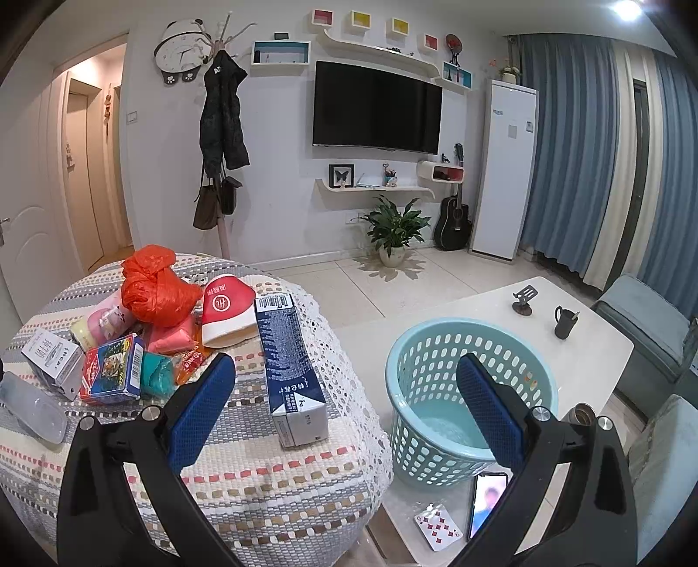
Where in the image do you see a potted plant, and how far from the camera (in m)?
(394, 231), 1.873 m

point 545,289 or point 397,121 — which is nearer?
point 545,289

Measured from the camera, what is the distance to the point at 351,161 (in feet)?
6.135

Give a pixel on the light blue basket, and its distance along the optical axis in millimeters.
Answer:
[437, 421], 490 millimeters

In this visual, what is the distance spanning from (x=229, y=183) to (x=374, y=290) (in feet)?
3.774

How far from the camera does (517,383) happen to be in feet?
1.255

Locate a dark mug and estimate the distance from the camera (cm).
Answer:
[565,322], 73.8 cm

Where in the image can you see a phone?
(486,501)

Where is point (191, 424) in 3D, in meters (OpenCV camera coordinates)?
(-0.046, 0.041, 0.061)

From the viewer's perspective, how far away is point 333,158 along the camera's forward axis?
71.30 inches

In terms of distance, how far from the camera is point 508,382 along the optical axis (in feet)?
1.324

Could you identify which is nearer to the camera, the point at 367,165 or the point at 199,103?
the point at 199,103

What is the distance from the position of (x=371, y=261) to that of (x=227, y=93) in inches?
64.31

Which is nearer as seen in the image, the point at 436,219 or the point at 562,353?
the point at 562,353

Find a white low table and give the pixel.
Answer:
[589, 349]

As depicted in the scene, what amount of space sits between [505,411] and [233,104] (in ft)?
4.942

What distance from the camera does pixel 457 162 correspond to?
7.332 feet

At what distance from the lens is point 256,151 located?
5.159 feet

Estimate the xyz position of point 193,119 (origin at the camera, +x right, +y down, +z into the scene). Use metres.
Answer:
(-1.002, -1.068, 1.286)

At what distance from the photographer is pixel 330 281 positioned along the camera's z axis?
189.6cm

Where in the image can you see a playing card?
[439,525]

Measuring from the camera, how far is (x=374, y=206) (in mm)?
2126

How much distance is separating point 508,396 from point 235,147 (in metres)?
1.471
